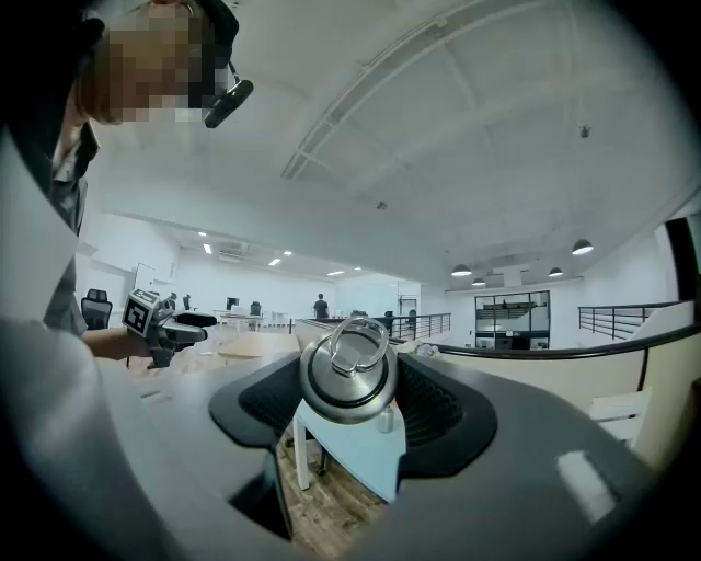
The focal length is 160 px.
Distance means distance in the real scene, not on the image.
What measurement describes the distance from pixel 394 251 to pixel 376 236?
0.760 m

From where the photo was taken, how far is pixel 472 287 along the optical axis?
247.91 inches

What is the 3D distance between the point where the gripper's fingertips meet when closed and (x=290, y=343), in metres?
2.193

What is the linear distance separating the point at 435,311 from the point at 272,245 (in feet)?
20.574

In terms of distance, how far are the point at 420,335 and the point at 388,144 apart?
5.538m

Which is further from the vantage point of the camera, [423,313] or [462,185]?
[423,313]

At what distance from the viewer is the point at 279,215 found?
253.0 cm

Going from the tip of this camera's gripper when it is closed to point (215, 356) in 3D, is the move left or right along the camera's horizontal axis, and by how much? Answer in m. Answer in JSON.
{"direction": "left", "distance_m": 1.289}

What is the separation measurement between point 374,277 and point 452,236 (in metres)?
3.306

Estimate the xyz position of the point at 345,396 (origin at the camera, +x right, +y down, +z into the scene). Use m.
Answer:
(-0.004, 0.070, 0.082)

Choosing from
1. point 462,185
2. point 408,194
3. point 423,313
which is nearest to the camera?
point 462,185

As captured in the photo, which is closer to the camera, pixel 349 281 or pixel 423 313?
pixel 423 313

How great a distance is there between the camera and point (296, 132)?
168.5 cm

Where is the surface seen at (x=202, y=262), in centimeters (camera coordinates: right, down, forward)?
(-534.9, -41.3, 465.3)

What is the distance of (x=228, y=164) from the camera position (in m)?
1.944

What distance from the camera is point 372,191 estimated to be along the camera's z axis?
10.309 ft

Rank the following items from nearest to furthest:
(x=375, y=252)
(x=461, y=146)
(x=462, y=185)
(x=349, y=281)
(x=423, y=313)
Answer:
1. (x=461, y=146)
2. (x=462, y=185)
3. (x=375, y=252)
4. (x=423, y=313)
5. (x=349, y=281)

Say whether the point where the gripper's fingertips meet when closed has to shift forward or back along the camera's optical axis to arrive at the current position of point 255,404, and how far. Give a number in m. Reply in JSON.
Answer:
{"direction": "back", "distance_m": 0.051}

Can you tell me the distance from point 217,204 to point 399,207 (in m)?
3.494

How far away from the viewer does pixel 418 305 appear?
5.586m

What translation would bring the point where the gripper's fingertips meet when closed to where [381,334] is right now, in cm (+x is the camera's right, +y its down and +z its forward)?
(2.5, -1.5, -0.9)

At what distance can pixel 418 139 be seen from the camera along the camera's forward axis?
1.903 meters

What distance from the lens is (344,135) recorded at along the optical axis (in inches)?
76.57

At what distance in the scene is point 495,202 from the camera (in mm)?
2631

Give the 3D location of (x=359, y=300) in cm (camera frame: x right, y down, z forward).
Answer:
(30.2, 107.3, 652.7)

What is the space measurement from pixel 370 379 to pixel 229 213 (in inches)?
111.29
